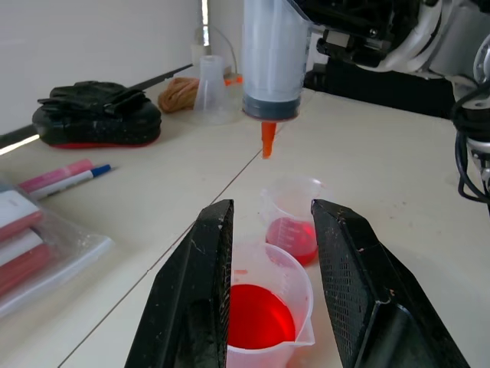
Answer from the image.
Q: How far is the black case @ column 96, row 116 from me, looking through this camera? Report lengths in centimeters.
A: Maybe 50.9 centimeters.
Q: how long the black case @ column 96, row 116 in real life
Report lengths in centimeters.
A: My estimate is 21.6 centimeters.
